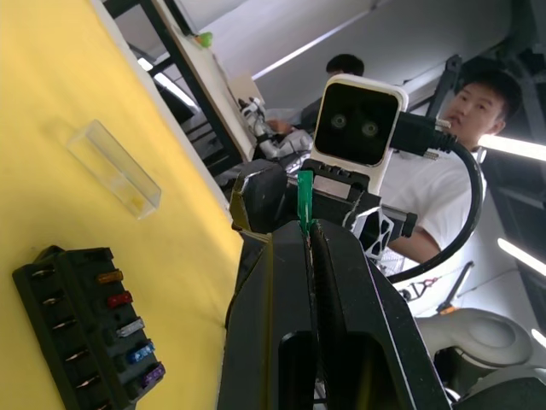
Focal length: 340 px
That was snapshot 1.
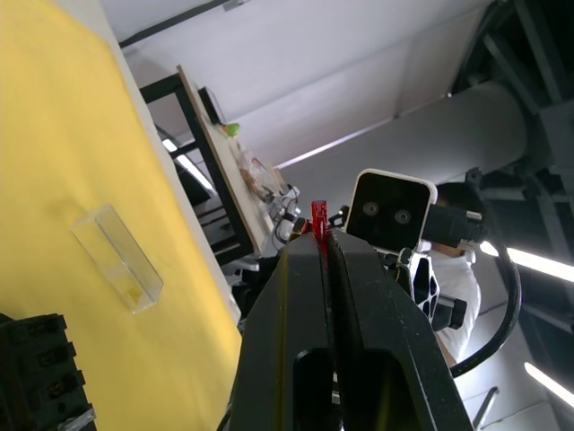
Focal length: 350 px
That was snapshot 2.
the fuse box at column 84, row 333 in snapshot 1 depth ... 0.177 m
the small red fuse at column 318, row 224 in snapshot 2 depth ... 0.103 m
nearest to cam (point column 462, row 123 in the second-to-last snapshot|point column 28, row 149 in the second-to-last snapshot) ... Point column 28, row 149 in the second-to-last snapshot
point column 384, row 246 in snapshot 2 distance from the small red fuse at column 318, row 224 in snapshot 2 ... 0.112 m
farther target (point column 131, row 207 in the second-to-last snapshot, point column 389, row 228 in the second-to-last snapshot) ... Point column 131, row 207 in the second-to-last snapshot
